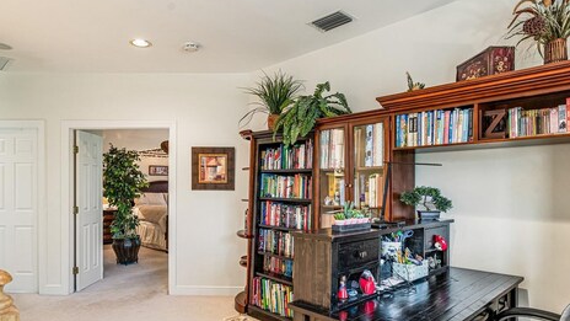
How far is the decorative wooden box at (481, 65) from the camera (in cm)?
219.5
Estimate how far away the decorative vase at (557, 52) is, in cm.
195.3
